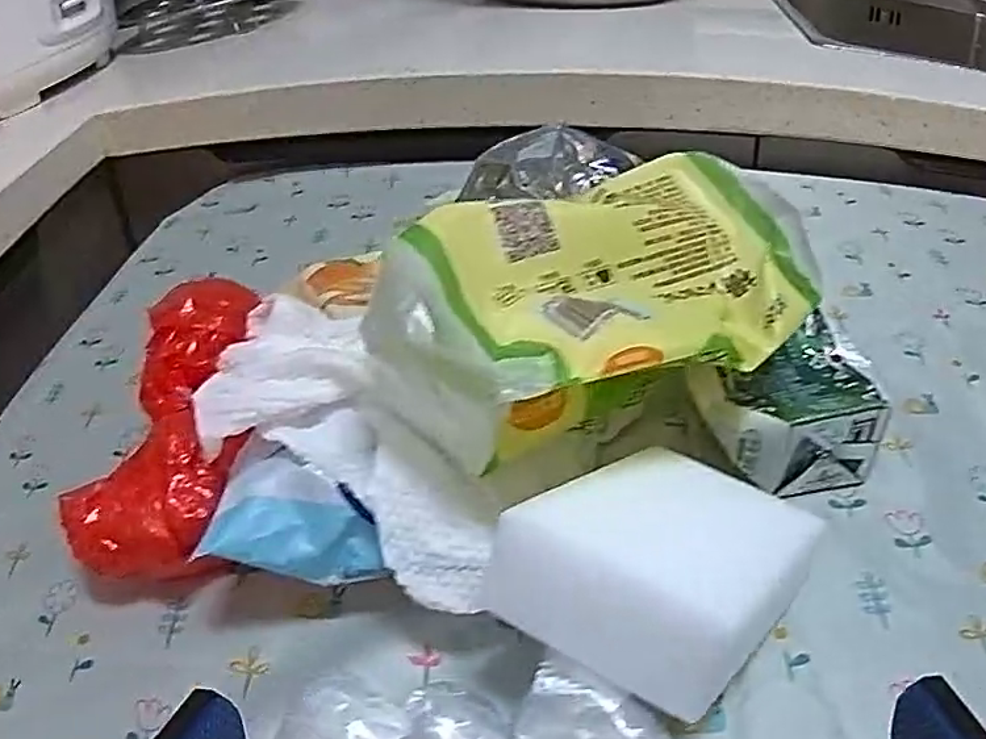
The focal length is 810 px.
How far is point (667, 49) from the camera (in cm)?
54.3
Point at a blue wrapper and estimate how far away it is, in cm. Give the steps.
Pixel: (283, 541)
Edge pixels: (287, 578), (313, 468)
Size in pixels = √((313 − 287)² + (578 − 468)²) = 113 px
Physical size ≈ 3.6 cm
Distance from the camera = focal length × physical size / size in pixels = 810 × 3.6 / 113 = 25.8 cm
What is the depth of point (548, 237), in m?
0.260
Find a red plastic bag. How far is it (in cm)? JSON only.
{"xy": [154, 512], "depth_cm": 25.8}
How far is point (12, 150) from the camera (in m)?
0.476
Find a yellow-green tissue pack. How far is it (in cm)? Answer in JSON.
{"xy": [598, 296], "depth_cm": 26.0}
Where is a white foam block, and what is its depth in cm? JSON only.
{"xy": [651, 571], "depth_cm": 19.7}
